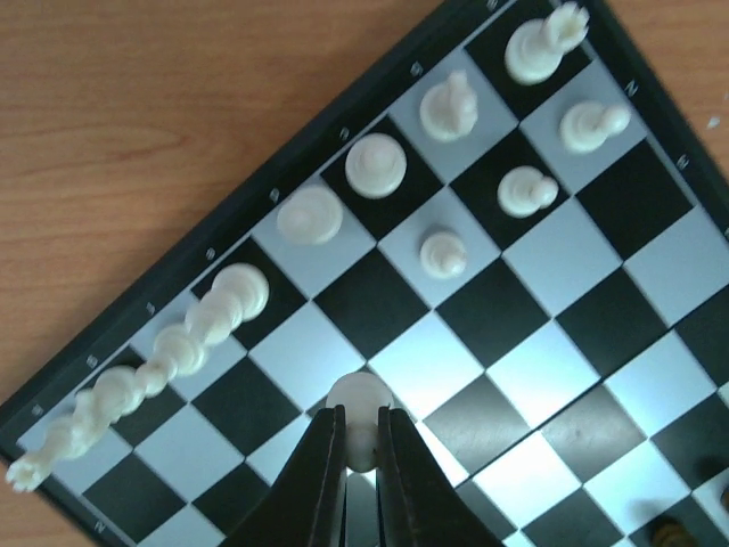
* **the cream-white pawn at (590, 122) measured width:** 0.021 metres
* **estimated 3D distance, the board at (558, 373) to the cream-white pawn at (590, 122):** 0.089 metres
